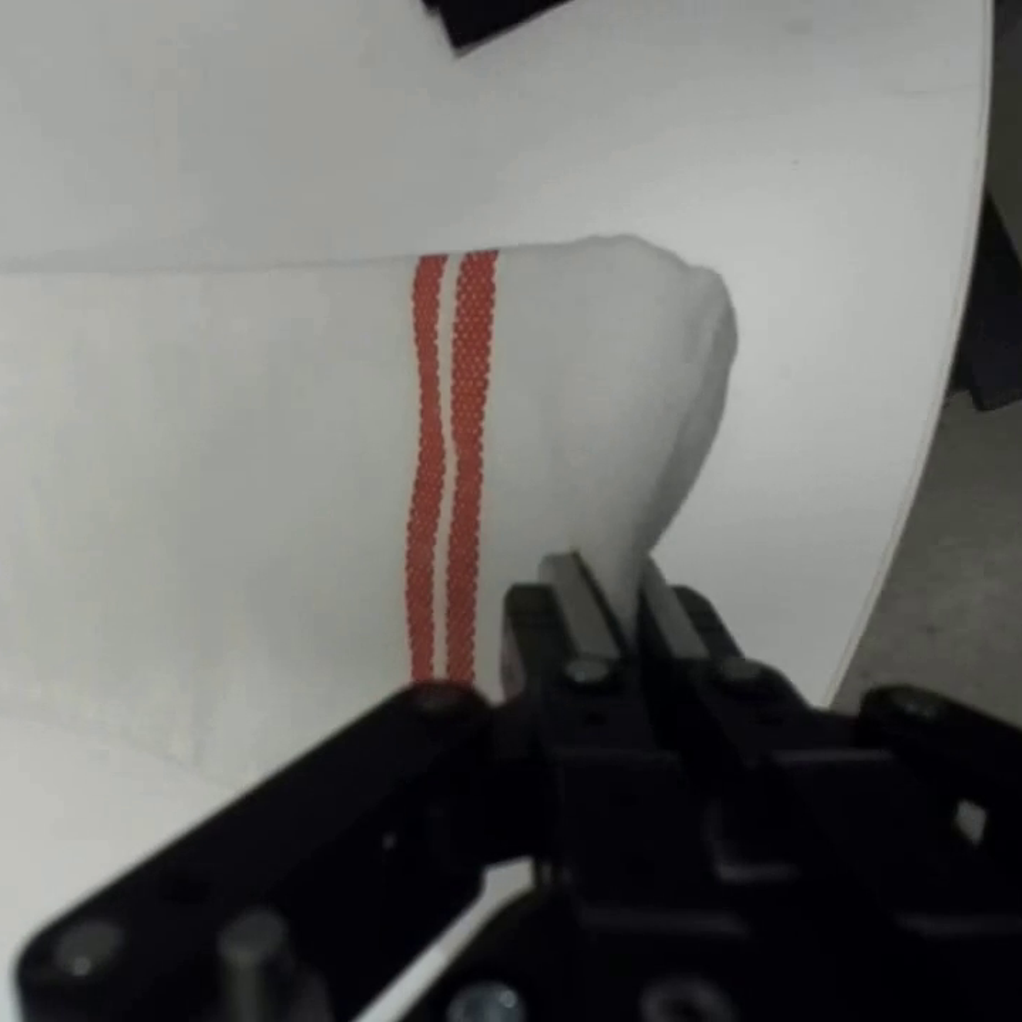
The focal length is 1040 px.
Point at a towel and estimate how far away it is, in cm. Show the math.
Location: (155, 506)
Edge pixels: (109, 273), (122, 737)
Size in pixels = sqrt((122 - 109)**2 + (737 - 273)**2) = 464 px
Actual size ~ 15.2 cm
Depth = focal length * actual size / size in pixels = 1040 * 15.2 / 464 = 34.1 cm
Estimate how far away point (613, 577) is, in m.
0.162
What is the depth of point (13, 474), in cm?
34.4
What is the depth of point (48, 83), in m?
0.340
